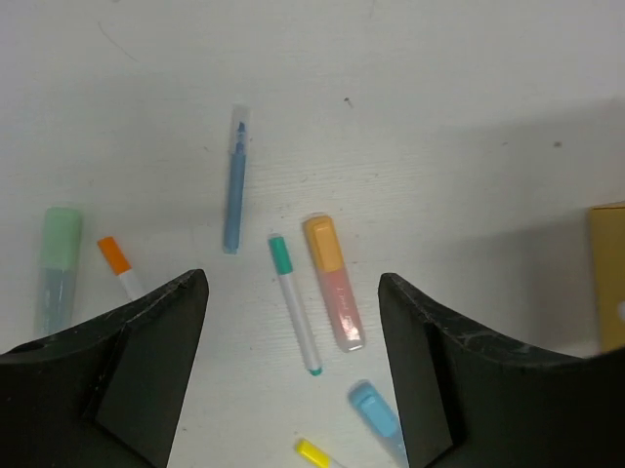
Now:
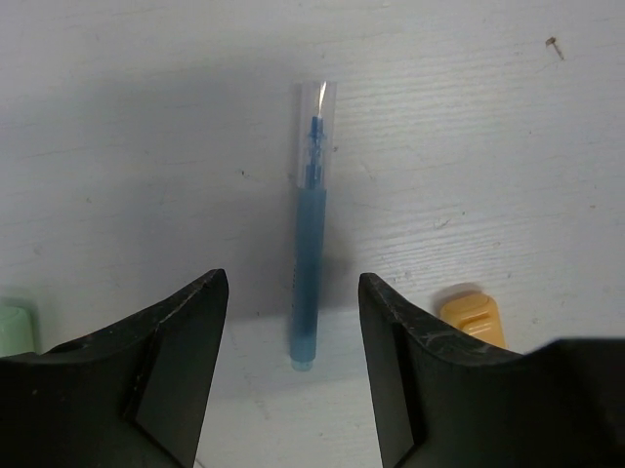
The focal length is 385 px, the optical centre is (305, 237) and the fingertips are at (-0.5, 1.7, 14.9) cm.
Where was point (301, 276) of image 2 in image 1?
[232, 198]
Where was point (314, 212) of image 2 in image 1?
[240, 164]
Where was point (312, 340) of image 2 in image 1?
[237, 235]
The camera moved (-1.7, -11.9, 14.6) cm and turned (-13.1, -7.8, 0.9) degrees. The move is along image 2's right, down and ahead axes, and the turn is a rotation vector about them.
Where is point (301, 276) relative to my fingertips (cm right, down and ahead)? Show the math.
Match in image 1: (232, 198)
Lens distortion: small
Without the rotation = (232, 198) rotated by (13.1, 7.8, -0.9) degrees = (282, 107)
Disparity in y = 107 − 276 = -169 px
Pixels from centre = 107 − 237 = -130 px
Depth = (focal length × move down − pixels from centre × move ahead) / disparity = (385 × (-11.9) − (-130) × 14.6) / (-169) = (-4581.5 − (-1898)) / (-169) = -2683.5 / (-169) = 15.9 cm
Right of the camera = (x − centre x) × depth / focal length = (301 − 305) × 15.9 / 385 = -0.2 cm
Down from the camera = (y − centre y) × depth / focal length = (276 − 237) × 15.9 / 385 = 1.6 cm
From the fingertips = (right, down, depth) − fingertips = (-0.2, 1.6, 15.9) − (-0.5, 1.7, 14.9) = (0.3, -0.1, 1.0) cm
Between the fingers? maybe
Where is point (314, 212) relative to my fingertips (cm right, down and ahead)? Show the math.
Match in image 1: (240, 164)
Lens distortion: small
Without the rotation = (240, 164) rotated by (13.1, 7.8, -0.9) degrees = (289, 69)
Disparity in y = 69 − 212 = -143 px
Pixels from centre = 69 − 237 = -168 px
Depth = (focal length × move down − pixels from centre × move ahead) / disparity = (385 × (-11.9) − (-168) × 14.6) / (-143) = (-4581.5 − (-2452.8)) / (-143) = -2128.7 / (-143) = 14.9 cm
Right of the camera = (x − centre x) × depth / focal length = (314 − 305) × 14.9 / 385 = 0.3 cm
Down from the camera = (y − centre y) × depth / focal length = (212 − 237) × 14.9 / 385 = -1.0 cm
From the fingertips = (right, down, depth) − fingertips = (0.3, -1.0, 14.9) − (-0.5, 1.7, 14.9) = (0.8, -2.7, 0.0) cm
Between the fingers? no
